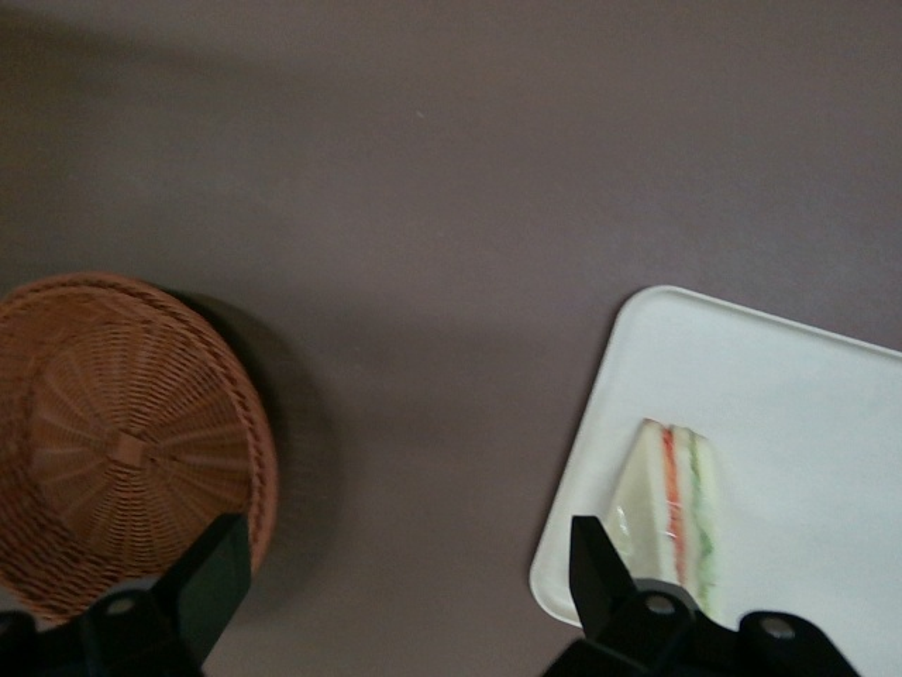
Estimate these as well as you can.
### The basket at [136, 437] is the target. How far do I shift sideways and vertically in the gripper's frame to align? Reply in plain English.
The alignment correction needed for the basket at [136, 437] in the gripper's own frame is 251 millimeters left and 71 millimeters down.

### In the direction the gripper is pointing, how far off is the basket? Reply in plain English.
In the pointing direction, the distance still to close between the jaws and the basket is 281 millimeters.

